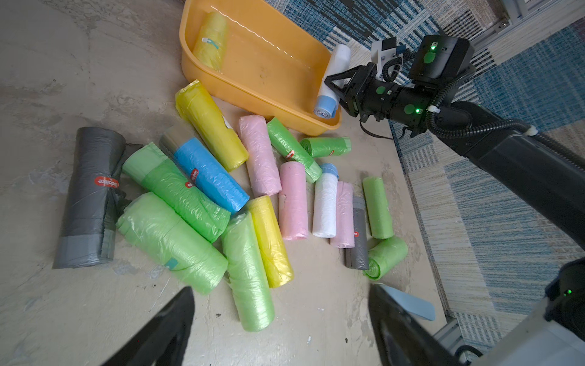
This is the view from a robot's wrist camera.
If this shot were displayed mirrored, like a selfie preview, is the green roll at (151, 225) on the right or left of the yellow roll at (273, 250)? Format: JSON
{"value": "right"}
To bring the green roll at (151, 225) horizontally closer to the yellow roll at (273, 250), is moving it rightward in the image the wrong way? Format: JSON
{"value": "no"}
